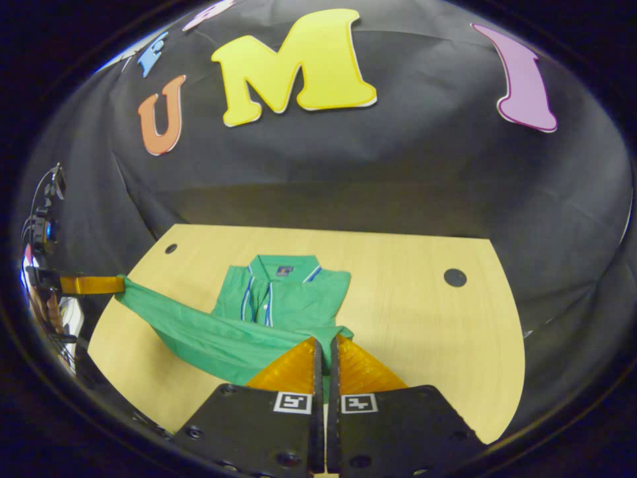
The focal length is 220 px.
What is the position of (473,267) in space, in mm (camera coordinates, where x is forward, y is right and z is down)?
(397, 363, 73)

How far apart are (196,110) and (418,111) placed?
515 mm

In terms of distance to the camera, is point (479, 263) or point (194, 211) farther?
point (194, 211)

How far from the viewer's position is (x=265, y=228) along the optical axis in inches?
25.02

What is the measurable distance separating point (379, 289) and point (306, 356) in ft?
1.079

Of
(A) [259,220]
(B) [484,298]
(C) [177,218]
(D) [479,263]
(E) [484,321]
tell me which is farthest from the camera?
(C) [177,218]

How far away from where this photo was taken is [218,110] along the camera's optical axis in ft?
1.216

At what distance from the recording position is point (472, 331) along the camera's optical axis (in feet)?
0.911

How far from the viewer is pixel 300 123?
0.356m

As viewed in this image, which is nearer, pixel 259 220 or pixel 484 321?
pixel 484 321

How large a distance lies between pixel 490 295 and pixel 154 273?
92.4 cm

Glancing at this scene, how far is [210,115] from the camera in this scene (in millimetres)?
384

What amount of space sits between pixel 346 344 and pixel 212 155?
55.8 centimetres

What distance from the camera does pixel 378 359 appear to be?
11.24 inches

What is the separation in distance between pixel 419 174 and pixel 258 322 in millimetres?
454

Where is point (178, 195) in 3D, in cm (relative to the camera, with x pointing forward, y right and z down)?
(60.9, -49.0, -17.5)

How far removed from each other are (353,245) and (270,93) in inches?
17.52

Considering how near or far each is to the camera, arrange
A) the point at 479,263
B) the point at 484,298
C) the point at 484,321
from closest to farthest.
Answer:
the point at 484,321, the point at 484,298, the point at 479,263

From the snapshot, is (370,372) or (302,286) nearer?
(370,372)

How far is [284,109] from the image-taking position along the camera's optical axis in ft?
1.123

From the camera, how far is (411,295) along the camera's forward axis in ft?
1.246

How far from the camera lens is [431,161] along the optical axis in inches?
13.16

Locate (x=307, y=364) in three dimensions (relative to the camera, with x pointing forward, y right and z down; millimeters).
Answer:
(97, -7, 77)
